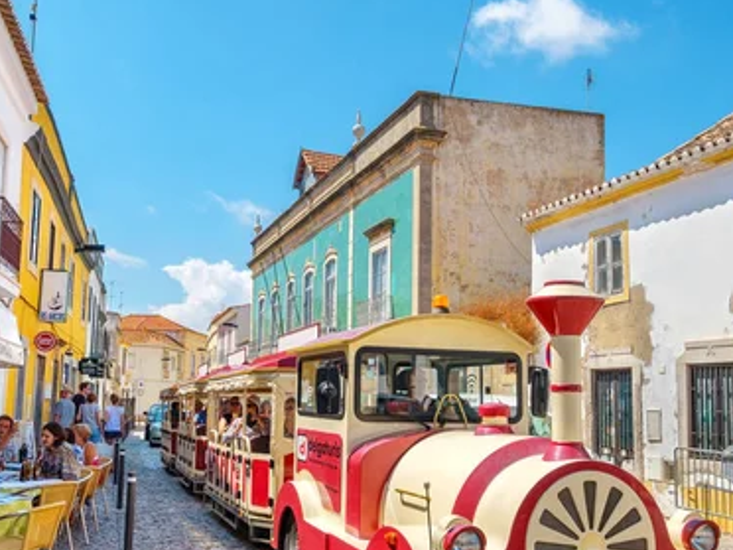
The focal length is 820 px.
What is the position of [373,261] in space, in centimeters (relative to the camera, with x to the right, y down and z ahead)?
(16, -33, 2019)

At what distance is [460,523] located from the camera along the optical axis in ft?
14.0

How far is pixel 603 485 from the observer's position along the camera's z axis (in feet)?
14.5

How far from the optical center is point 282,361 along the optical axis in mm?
9143

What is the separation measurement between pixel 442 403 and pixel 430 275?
37.1ft

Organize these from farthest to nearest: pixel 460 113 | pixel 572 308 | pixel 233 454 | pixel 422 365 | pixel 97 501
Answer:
pixel 460 113 > pixel 97 501 > pixel 233 454 > pixel 422 365 > pixel 572 308

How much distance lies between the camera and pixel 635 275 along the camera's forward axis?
13.0 metres

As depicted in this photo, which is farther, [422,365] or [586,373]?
[586,373]

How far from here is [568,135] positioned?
62.6 ft

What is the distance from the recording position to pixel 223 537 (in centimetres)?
970

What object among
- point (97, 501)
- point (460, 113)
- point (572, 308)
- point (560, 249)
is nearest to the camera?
point (572, 308)

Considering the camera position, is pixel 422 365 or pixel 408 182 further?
pixel 408 182

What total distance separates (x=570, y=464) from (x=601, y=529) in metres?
0.42

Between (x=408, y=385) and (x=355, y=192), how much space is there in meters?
15.3

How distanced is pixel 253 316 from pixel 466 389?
88.5ft

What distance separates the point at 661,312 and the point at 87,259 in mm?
19838

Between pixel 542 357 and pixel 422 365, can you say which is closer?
pixel 422 365

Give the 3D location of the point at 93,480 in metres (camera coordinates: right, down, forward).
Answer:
(-3.17, 2.38, 9.31)

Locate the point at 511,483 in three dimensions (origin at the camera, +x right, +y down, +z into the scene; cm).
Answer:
(80, 115, 453)

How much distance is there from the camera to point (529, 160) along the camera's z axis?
18.7m

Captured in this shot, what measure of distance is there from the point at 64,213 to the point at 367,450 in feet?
51.3

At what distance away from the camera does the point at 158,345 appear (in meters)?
64.5

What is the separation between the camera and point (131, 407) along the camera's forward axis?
46.4m
